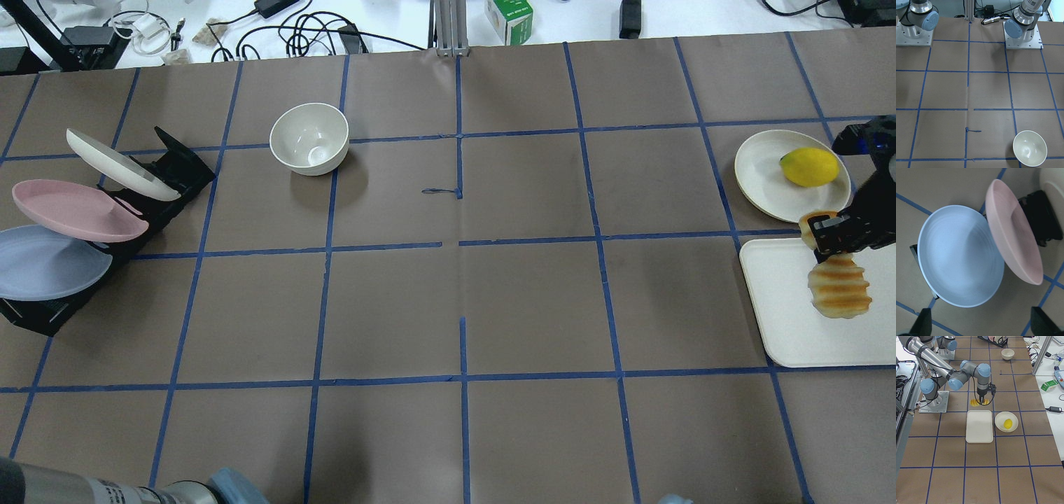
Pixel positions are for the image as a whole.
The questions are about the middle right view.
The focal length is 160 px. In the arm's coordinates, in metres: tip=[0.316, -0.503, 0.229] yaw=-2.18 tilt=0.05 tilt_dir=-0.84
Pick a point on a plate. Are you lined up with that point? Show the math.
Plate: pixel (959, 259)
Spot straight below the gripper: (972, 273)
Gap right in the image ~ -0.028 m
Gap up in the image ~ 0.032 m
Image right, in the arm's axes = (cos(yaw), sin(yaw)) = (cos(-2.18), sin(-2.18)) = (-0.572, -0.820)
Image up, in the arm's axes = (-sin(yaw), cos(yaw)) = (0.820, -0.572)
Move = gap right * image right + gap up * image up = -0.028 * (-0.572, -0.820) + 0.032 * (0.820, -0.572) = (0.042, 0.005) m
Goal = tip + move = (0.316, -0.503) + (0.042, 0.005) = (0.358, -0.498) m
Distance to move = sqrt(0.042**2 + 0.005**2) = 0.042 m
Lined up (within 0.02 m)? 0.042 >= 0.02, so no
